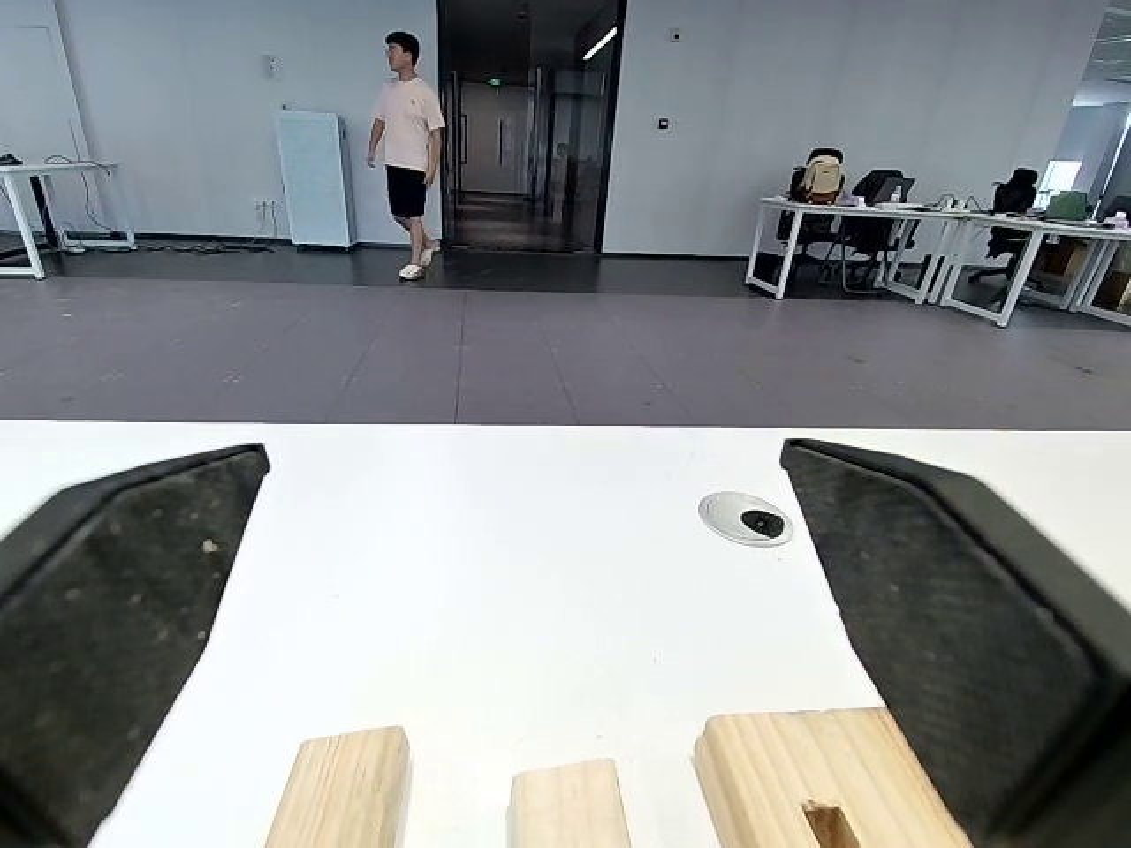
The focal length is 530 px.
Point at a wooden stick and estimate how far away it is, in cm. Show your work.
Pixel: (343, 795)
Endpoints: (285, 787), (405, 787)
Apparent span = 405 - 285 = 120 px
True span ≈ 3.9 cm
Distance from the camera = focal length × true span / apparent span = 530 × 3.9 / 120 = 17.2 cm
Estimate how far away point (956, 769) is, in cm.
5.7
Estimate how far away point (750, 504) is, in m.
0.399
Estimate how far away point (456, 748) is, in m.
0.218
